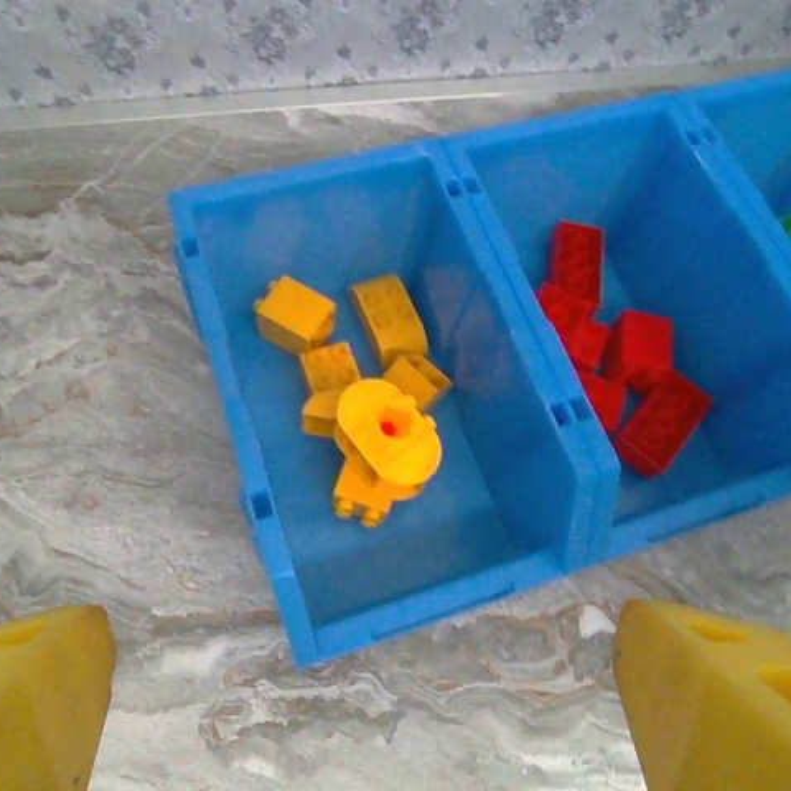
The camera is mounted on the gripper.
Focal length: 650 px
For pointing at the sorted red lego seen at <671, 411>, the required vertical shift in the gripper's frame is down.
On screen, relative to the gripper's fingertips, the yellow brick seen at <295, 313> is higher.
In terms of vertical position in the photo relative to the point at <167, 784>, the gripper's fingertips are further up.
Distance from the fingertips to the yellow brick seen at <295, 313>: 0.318 m.
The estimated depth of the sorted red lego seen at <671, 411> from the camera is 0.402 m.
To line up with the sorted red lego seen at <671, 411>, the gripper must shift right.
